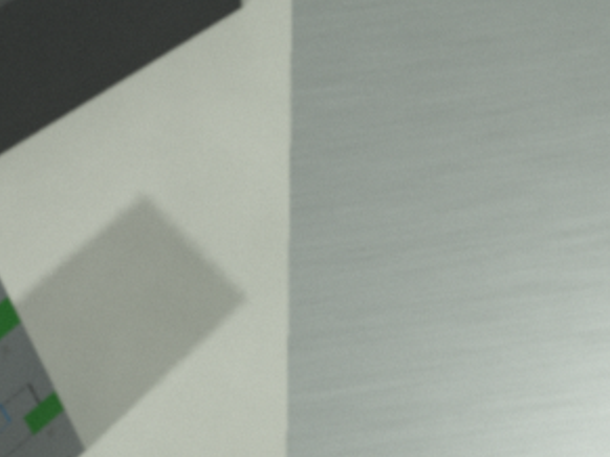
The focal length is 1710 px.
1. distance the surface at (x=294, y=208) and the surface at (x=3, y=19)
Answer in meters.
roughly 0.12 m
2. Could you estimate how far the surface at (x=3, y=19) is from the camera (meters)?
roughly 0.52 m
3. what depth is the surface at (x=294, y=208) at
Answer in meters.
roughly 0.58 m
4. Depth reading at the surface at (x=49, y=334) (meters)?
roughly 0.56 m
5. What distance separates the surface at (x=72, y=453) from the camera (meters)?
roughly 0.54 m
